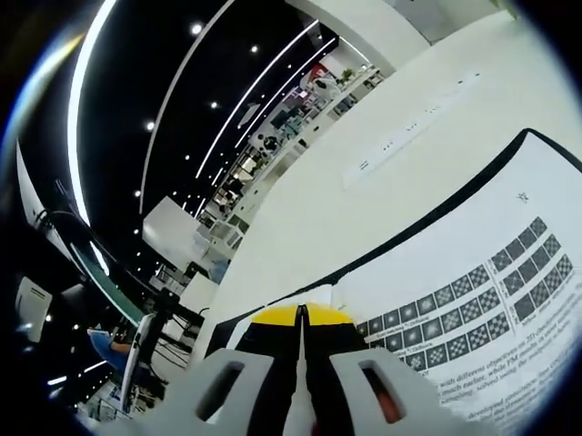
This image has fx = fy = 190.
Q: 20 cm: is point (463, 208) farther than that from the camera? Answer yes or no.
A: No
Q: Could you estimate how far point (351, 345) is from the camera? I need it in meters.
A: Approximately 0.064 m
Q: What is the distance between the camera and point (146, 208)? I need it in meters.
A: Approximately 3.570 m
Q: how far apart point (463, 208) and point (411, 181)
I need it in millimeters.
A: Approximately 71 mm
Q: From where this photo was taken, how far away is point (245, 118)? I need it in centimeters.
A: Approximately 531.5 cm
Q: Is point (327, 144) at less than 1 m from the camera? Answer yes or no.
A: Yes
